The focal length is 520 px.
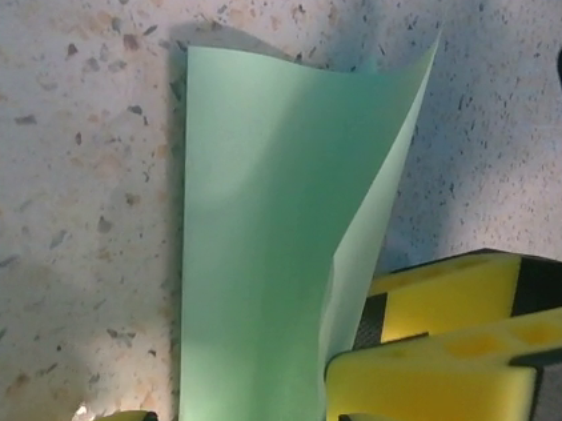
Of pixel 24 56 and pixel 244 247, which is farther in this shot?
pixel 244 247

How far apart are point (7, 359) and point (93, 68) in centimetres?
5.1

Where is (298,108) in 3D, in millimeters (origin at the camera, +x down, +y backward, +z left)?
(-25, -130, -4)

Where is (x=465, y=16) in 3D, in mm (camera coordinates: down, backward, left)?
(-69, -196, -66)

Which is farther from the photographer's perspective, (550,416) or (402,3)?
(402,3)

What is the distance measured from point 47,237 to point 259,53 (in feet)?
0.20

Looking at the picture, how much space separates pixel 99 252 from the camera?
92 millimetres

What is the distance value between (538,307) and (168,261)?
109 millimetres

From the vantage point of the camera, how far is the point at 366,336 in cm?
14.7

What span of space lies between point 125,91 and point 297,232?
5.9 centimetres

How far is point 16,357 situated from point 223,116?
6.2 cm

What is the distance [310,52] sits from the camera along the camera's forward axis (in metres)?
0.13

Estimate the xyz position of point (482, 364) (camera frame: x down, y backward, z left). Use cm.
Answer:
(2.6, -8.9, -3.4)

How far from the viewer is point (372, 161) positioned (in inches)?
5.58

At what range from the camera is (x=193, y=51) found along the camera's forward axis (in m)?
0.10

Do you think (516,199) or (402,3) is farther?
(516,199)

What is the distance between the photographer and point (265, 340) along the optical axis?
0.427 ft

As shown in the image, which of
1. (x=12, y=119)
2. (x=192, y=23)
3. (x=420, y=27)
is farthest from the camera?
(x=420, y=27)

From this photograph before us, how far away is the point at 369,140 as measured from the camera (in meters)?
0.14

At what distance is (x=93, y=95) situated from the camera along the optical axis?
8.8 centimetres

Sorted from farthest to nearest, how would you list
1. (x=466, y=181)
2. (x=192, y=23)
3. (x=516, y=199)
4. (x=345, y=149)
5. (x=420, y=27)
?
(x=516, y=199) → (x=466, y=181) → (x=420, y=27) → (x=345, y=149) → (x=192, y=23)

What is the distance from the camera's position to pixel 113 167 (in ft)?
0.30

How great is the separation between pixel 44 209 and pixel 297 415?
0.288 ft
